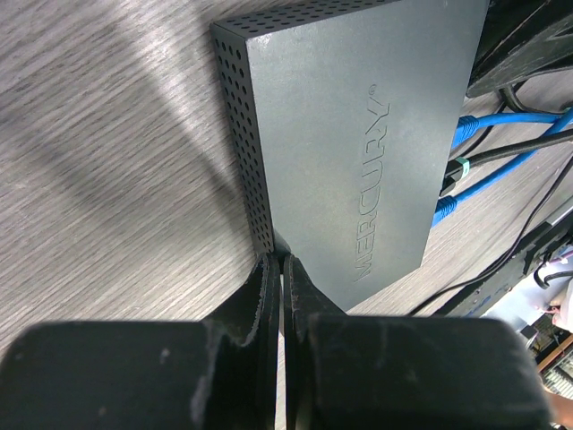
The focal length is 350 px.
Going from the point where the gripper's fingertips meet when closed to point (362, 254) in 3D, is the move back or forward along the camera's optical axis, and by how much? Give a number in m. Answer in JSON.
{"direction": "forward", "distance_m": 0.029}

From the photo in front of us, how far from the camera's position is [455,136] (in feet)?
0.582

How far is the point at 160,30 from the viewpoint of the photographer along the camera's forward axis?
99 millimetres

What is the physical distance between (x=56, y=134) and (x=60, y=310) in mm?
72

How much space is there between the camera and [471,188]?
229 millimetres

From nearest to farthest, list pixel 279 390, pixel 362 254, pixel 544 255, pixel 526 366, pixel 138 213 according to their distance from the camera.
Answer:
pixel 526 366
pixel 138 213
pixel 362 254
pixel 279 390
pixel 544 255

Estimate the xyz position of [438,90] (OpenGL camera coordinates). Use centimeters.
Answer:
(5.9, 5.0, -13.7)

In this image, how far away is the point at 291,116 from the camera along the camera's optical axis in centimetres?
10.8

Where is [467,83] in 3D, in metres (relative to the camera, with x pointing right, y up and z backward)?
(0.075, 0.055, -0.144)

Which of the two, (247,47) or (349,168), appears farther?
(349,168)

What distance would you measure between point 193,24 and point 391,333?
104mm

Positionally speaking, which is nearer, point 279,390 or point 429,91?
point 429,91

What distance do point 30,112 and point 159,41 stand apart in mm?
40

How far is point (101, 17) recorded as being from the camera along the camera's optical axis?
0.090 meters

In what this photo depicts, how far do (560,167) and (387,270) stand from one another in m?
0.270

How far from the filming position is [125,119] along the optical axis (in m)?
0.108

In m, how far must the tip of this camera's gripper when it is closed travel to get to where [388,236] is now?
0.065

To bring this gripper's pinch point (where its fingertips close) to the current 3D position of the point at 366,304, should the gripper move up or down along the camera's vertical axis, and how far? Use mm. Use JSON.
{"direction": "down", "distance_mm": 52}

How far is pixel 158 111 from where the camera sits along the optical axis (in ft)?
0.366

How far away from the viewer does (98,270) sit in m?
0.133

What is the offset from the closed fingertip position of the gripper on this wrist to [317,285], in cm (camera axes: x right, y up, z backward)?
(1.8, -1.5, -2.3)

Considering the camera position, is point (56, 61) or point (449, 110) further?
point (449, 110)

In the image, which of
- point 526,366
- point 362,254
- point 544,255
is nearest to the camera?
point 526,366

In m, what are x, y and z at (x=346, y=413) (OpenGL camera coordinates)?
(0.005, -0.017, -0.030)

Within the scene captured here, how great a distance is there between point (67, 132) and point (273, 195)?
0.065 metres

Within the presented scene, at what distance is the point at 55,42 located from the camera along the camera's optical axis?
0.088 metres

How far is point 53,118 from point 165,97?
32 mm
